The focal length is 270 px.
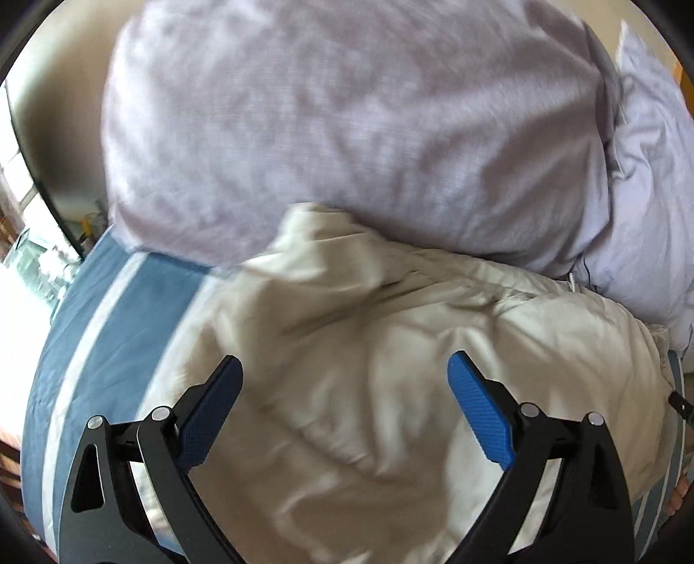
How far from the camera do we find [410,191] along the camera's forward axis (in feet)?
0.552

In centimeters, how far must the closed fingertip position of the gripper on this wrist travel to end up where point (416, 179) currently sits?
11.1

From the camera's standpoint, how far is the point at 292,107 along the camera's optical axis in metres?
0.137

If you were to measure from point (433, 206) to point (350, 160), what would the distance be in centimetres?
6.4

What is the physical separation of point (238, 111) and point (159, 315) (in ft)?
0.651

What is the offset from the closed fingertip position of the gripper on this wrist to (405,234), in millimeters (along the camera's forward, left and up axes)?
(66, -41, 67)

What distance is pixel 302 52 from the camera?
11.2 cm

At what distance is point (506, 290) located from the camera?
0.200 meters

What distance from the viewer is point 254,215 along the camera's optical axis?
7.74 inches

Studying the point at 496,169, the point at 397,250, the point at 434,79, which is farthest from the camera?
the point at 397,250

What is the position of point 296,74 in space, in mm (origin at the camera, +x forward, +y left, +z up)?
(122, 31, 118)

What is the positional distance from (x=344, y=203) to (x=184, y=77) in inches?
5.97

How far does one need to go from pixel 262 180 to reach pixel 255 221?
0.037 metres

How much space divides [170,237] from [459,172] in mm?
253

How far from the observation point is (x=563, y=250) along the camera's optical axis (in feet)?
0.671

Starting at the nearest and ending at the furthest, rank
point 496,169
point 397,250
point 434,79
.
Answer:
1. point 434,79
2. point 496,169
3. point 397,250

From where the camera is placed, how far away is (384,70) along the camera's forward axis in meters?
0.118

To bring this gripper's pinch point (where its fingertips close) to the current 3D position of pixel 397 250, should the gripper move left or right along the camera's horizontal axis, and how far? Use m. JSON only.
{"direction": "right", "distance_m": 0.035}

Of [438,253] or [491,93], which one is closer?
[491,93]

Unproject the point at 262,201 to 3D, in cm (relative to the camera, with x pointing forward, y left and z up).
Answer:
(18.8, 6.5, 5.6)

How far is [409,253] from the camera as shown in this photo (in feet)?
0.660

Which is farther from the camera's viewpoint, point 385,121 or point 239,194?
point 239,194

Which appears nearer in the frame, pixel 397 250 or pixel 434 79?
pixel 434 79

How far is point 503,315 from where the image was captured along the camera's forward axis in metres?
0.189

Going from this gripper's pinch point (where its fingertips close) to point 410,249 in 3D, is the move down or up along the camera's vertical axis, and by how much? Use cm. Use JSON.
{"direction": "up", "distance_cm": 5.7}

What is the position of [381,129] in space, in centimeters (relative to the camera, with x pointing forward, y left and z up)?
(14.4, -1.9, 8.9)

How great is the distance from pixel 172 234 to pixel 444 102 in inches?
9.76
